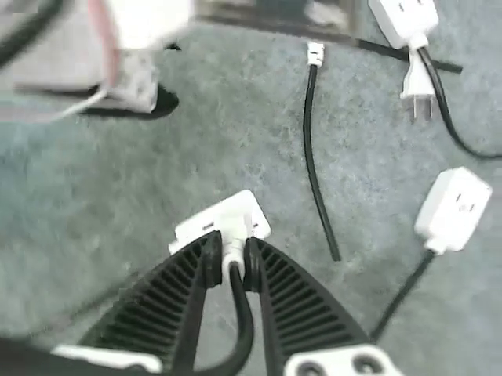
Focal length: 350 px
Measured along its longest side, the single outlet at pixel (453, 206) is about 0.058m.
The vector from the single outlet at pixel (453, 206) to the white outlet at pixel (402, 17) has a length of 0.126m.
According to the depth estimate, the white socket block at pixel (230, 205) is 0.202m from the camera.
